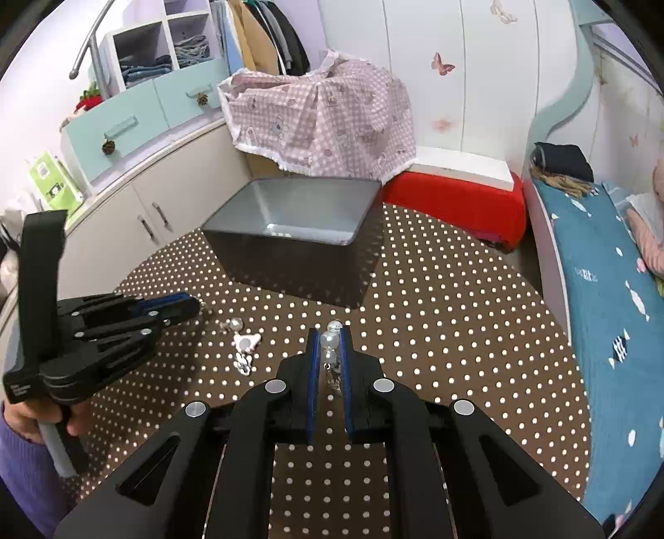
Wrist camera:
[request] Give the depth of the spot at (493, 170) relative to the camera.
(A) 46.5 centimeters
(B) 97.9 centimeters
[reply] B
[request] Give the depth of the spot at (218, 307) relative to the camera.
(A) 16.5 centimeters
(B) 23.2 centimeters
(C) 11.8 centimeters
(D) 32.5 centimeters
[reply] B
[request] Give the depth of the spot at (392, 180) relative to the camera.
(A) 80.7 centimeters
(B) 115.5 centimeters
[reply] B
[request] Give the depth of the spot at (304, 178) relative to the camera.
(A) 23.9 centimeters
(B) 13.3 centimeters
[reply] A
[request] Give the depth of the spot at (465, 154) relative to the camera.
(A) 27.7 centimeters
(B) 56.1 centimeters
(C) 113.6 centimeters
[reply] C
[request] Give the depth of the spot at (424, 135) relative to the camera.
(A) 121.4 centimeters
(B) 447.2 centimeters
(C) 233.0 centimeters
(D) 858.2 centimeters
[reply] A
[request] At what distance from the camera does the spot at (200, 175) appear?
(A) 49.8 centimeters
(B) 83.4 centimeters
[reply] B
